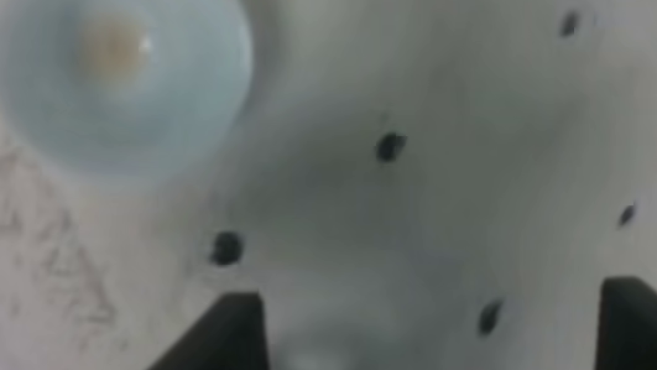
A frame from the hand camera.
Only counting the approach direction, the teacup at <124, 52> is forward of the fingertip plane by 92 mm.
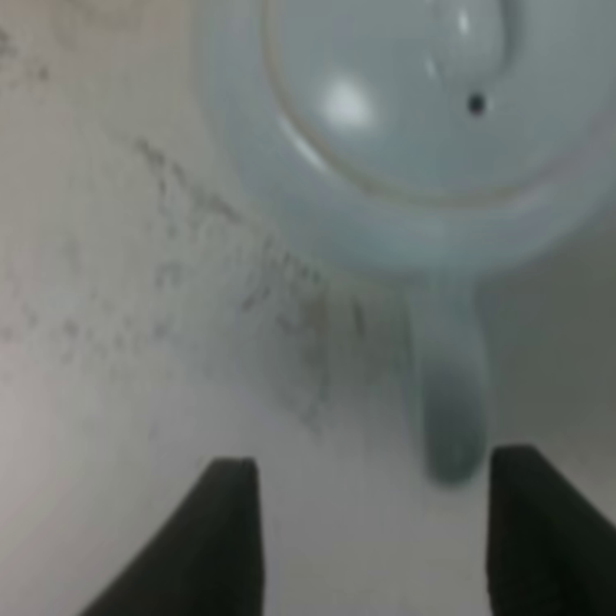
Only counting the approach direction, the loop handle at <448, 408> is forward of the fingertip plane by 65 mm.
